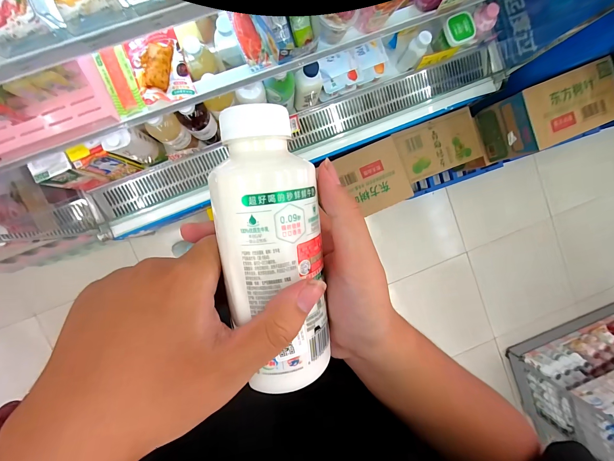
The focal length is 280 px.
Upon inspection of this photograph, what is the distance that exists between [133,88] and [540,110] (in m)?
1.114

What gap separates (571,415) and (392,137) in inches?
56.05

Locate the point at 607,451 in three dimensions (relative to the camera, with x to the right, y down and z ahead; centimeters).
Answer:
(113.2, 83.0, 104.0)

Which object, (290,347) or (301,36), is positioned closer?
(290,347)

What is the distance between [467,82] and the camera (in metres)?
0.962

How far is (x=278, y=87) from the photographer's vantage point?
71.5 cm

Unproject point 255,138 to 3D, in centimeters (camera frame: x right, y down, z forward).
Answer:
(-2.9, -5.2, 15.5)

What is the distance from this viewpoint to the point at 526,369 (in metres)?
1.345

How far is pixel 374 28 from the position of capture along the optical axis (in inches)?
25.12

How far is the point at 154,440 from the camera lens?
12.9 cm

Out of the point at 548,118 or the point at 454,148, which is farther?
the point at 454,148

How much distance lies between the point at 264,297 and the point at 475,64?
3.868ft

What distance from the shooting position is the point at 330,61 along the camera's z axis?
0.789 m

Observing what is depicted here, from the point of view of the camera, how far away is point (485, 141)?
1.026m

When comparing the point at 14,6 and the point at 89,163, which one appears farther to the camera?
the point at 89,163

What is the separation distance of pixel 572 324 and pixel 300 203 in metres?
1.984

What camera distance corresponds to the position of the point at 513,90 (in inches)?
35.93

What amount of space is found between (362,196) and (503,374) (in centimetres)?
129.9

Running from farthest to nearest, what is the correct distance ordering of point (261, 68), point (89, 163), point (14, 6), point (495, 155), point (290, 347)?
point (495, 155) → point (89, 163) → point (261, 68) → point (14, 6) → point (290, 347)

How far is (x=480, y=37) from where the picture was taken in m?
0.898

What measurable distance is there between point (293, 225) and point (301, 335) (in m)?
0.065

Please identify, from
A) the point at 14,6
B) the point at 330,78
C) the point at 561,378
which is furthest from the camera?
the point at 561,378

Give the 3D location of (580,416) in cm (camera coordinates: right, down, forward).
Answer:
(114.3, 77.6, 115.6)
